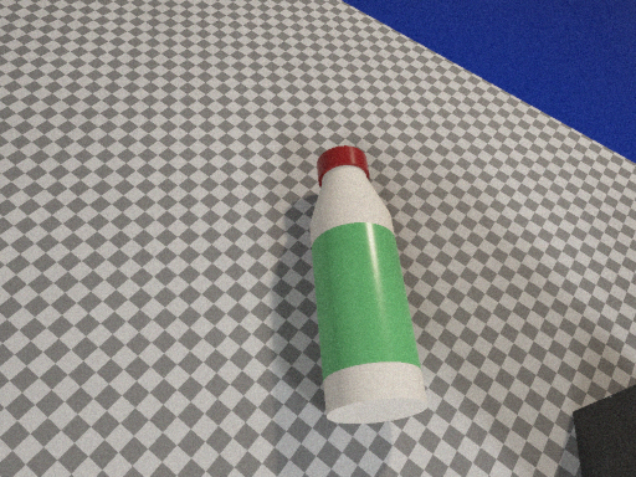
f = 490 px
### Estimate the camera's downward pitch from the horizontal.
Around 56 deg.

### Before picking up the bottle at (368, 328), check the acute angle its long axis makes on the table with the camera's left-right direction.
Around 85 deg.

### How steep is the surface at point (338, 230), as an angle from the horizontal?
Around 32 deg.

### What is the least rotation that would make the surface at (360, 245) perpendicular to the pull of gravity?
Around 7 deg.

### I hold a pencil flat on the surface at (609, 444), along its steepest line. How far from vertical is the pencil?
Around 0 deg.

